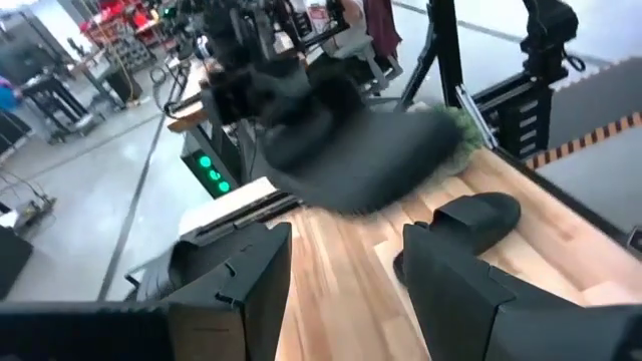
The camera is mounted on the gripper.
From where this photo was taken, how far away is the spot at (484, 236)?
50.7 centimetres
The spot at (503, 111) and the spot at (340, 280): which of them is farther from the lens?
The spot at (503, 111)
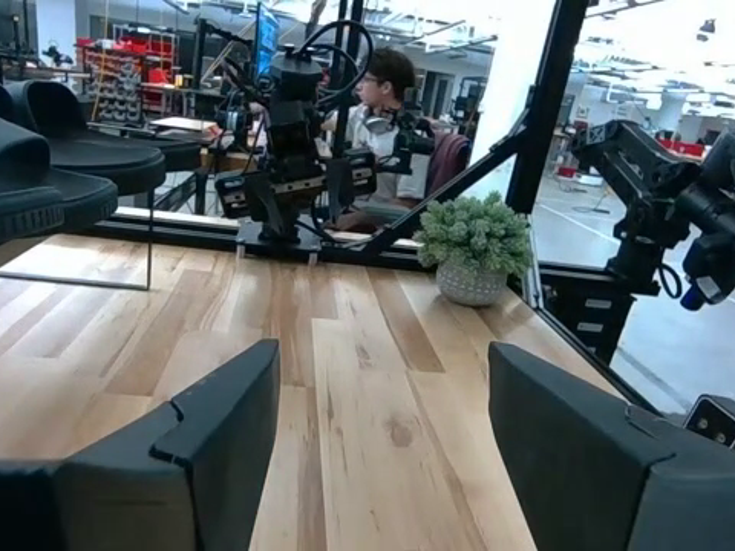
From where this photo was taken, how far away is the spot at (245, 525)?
8.2 centimetres
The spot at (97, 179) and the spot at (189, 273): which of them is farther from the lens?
The spot at (189, 273)
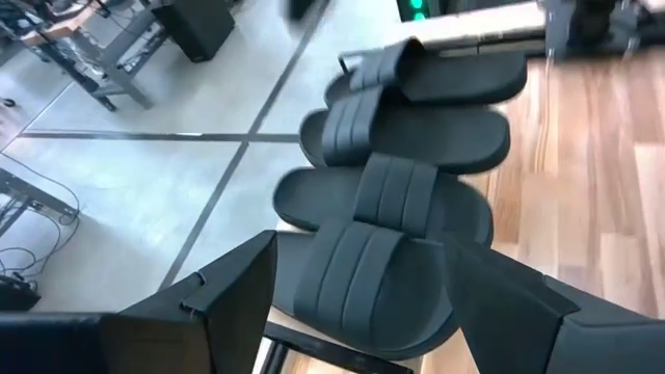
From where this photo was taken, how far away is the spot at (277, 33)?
310.7 centimetres
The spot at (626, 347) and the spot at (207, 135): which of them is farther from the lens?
The spot at (207, 135)
